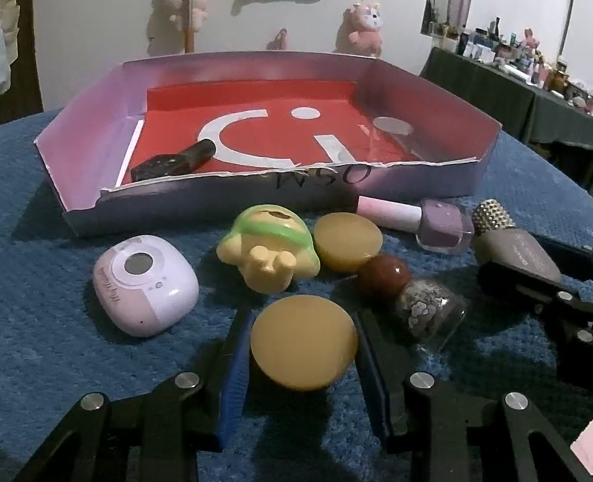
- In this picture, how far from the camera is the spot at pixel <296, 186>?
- The depth is 0.181 metres.
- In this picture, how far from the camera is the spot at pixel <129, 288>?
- The depth is 0.121 metres.
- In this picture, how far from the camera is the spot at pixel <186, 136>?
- The depth is 0.281 metres.
